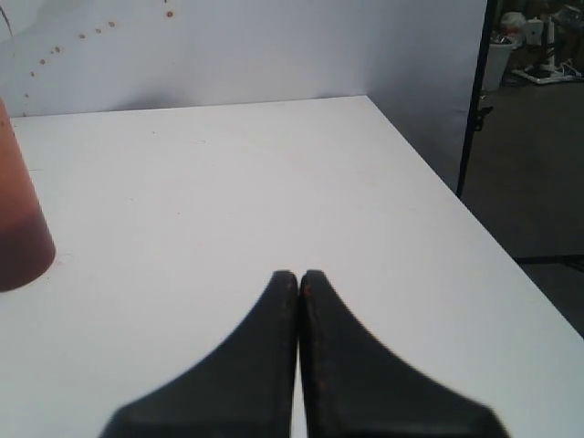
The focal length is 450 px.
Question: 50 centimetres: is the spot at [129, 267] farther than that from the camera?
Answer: No

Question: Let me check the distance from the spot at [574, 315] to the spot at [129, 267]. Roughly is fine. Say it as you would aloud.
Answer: One hundred thirty-nine centimetres

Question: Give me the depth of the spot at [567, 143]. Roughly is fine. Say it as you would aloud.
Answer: Two hundred thirty-five centimetres

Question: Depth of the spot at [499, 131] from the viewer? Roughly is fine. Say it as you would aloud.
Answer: Two hundred forty-eight centimetres

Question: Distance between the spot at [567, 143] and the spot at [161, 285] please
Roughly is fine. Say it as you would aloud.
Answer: Two hundred fifty-three centimetres

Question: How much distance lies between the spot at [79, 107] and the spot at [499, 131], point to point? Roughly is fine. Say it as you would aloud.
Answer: Two hundred thirty-two centimetres

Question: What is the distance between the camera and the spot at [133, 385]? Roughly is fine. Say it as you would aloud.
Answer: Thirty centimetres

